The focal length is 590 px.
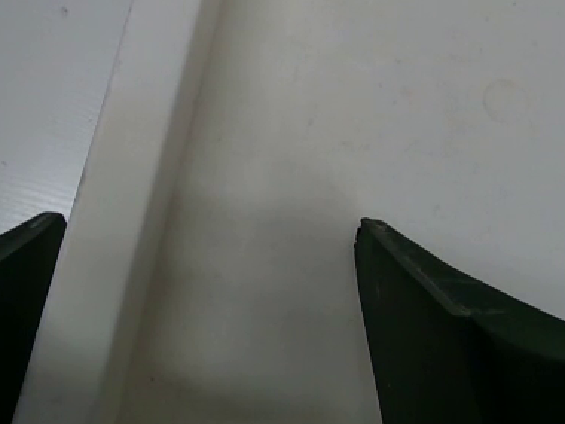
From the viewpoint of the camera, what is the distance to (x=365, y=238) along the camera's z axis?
0.460ft

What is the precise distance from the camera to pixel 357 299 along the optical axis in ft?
0.499

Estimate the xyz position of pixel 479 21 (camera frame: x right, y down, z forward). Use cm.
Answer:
(5.5, -5.4, 16.5)

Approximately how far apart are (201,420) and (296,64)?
94mm

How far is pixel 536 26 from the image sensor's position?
167 mm

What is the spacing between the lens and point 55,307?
0.353ft

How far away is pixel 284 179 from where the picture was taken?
0.153 meters

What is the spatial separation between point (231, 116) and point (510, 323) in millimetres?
90

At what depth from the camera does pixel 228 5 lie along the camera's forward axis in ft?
0.509

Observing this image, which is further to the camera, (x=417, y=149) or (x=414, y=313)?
(x=417, y=149)

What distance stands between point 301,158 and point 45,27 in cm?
31.5

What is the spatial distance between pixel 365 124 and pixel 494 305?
7.4cm

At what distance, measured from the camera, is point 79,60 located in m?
0.392

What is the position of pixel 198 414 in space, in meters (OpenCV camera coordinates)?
(-0.021, 0.049, 0.144)

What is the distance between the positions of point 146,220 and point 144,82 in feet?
0.094

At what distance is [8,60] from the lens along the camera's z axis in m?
0.386

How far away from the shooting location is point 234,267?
0.489ft

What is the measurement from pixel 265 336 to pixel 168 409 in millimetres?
29

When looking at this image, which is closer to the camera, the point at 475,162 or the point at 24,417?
the point at 24,417

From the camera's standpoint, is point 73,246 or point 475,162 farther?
point 475,162

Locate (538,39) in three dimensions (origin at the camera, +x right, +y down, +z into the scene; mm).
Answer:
(72, -49, 167)
